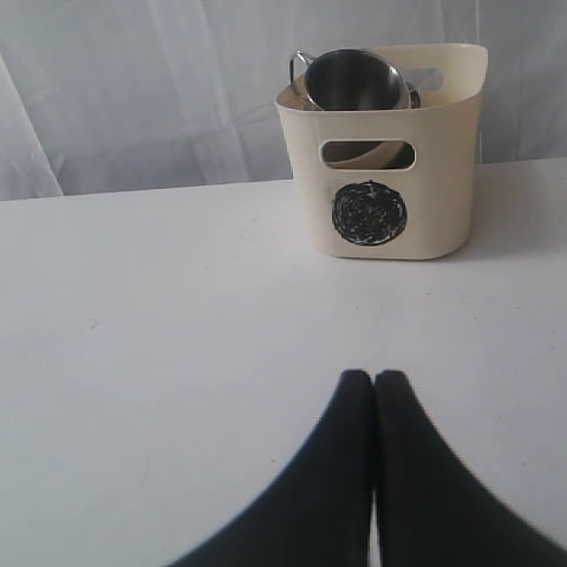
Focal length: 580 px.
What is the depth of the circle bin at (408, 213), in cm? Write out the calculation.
True size: about 15.5 cm
Opposite edges: (288, 151), (474, 151)
Apparent size = 474 - 288 = 186 px
Depth = focal length * true size / apparent size = 580 * 15.5 / 186 = 48.3 cm
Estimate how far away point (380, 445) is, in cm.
8.9
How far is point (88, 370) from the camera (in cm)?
43.2
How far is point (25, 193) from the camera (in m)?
0.82
